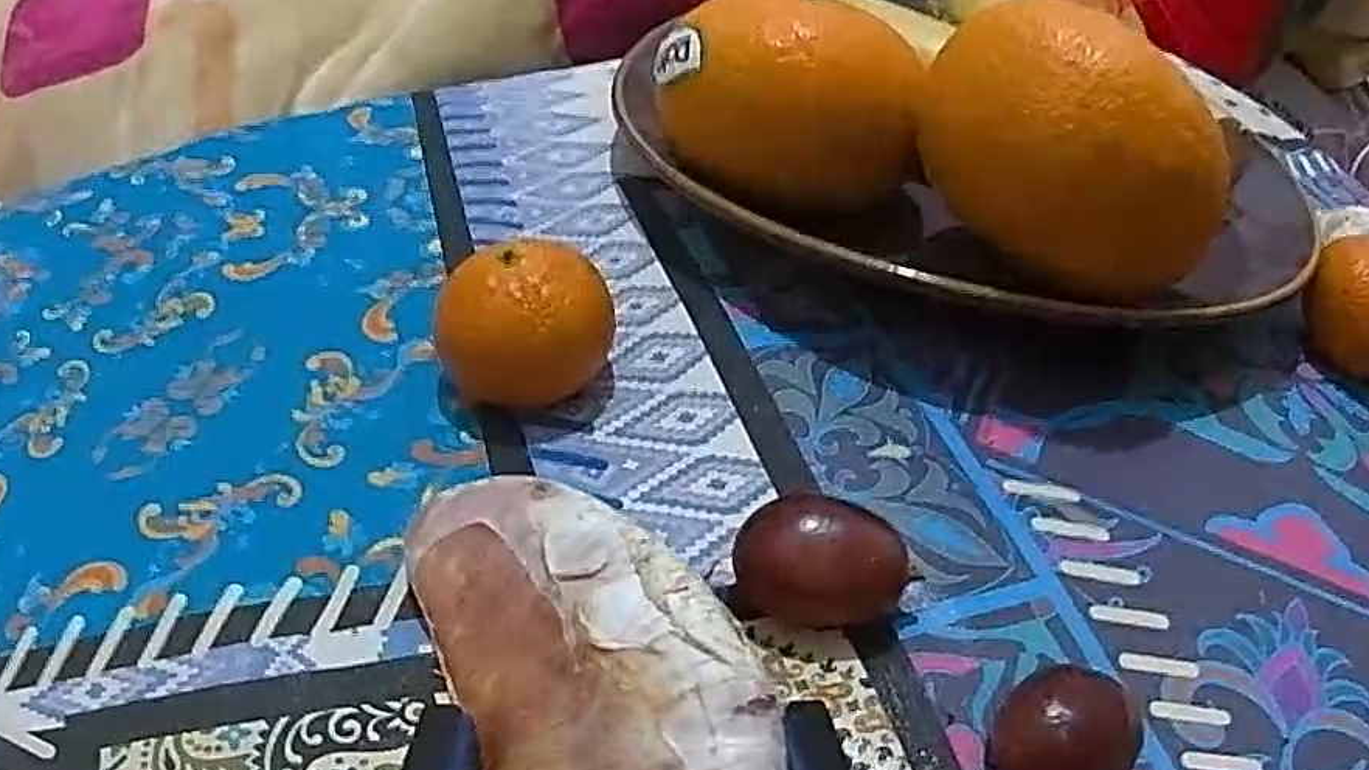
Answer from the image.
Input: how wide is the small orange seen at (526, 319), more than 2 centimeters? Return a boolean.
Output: true
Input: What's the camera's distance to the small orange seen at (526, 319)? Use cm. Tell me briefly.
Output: That's 16.6 centimeters.
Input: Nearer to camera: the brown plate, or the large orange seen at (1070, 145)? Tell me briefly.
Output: The large orange.
